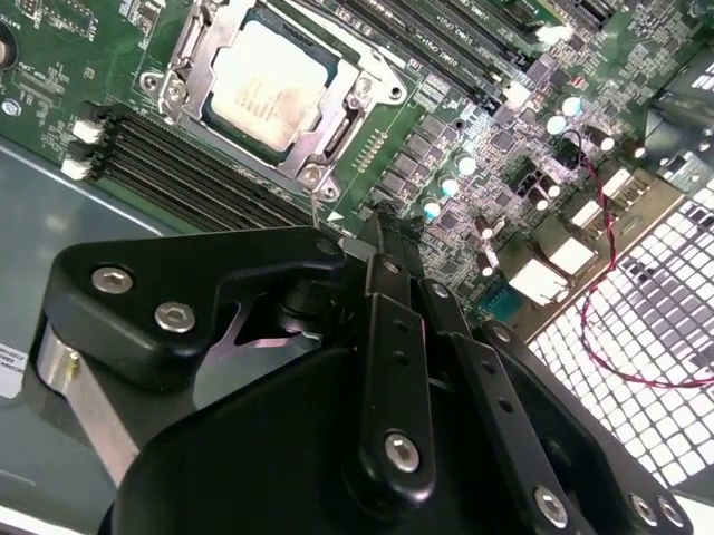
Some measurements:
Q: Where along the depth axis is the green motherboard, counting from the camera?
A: The photo places the green motherboard at a depth of 182 mm.
